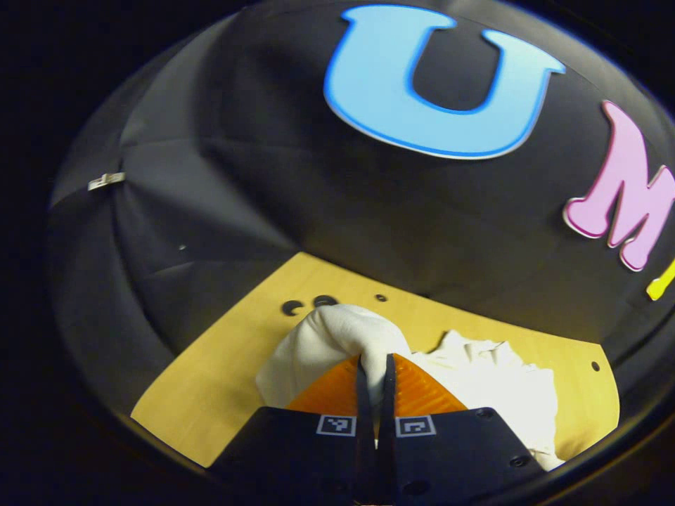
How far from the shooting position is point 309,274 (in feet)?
1.64

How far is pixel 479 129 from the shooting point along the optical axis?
0.20m

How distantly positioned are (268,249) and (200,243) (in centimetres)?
17.1

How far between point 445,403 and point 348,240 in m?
0.37

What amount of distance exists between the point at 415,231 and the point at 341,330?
0.847ft

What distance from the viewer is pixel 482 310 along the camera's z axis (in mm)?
420

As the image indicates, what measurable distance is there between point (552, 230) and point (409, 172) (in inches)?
10.12

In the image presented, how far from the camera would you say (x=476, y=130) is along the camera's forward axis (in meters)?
0.20

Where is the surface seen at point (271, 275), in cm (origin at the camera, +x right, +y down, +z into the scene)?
(-14.5, 5.3, 47.7)

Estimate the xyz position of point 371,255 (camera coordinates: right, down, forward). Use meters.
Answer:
(0.065, 0.005, 0.430)

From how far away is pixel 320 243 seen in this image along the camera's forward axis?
1.499 feet

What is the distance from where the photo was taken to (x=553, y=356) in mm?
312

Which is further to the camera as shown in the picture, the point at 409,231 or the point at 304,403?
the point at 409,231

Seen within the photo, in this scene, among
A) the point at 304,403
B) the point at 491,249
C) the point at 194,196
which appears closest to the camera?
the point at 304,403

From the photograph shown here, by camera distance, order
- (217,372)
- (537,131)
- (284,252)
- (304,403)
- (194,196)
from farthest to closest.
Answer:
(284,252) > (194,196) > (217,372) > (537,131) > (304,403)

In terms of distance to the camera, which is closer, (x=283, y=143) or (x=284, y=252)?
(x=283, y=143)

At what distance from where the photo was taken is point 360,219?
377 mm

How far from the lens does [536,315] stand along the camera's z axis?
1.159 feet

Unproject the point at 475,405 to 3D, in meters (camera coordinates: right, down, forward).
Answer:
(0.207, 0.284, 0.232)

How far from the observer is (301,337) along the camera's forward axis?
17.5 cm

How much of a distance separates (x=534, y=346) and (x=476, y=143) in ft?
1.80

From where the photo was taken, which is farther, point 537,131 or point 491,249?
point 491,249

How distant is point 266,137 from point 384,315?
43.3 cm
